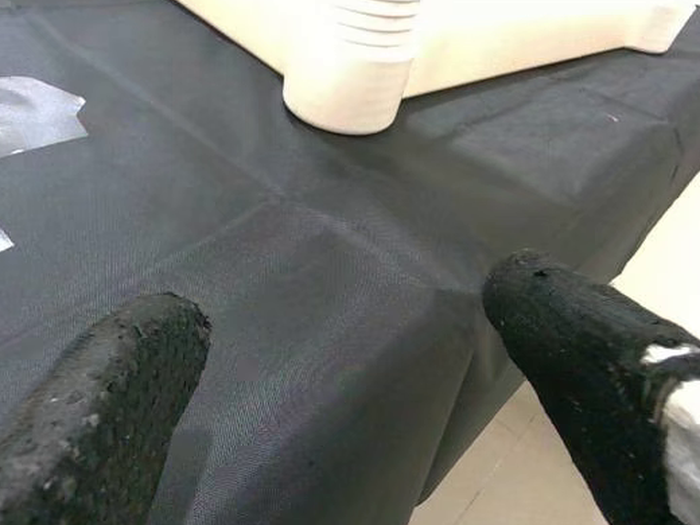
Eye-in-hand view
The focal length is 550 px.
Estimate depth: the point at (570, 37). (in cm) Leave out the unit. 36.6
Say how far the point at (646, 16) is from the point at (290, 392). (in cm) Leave out the unit. 43.6
depth of the point at (154, 341)
(in cm) Leave out the unit. 8.1
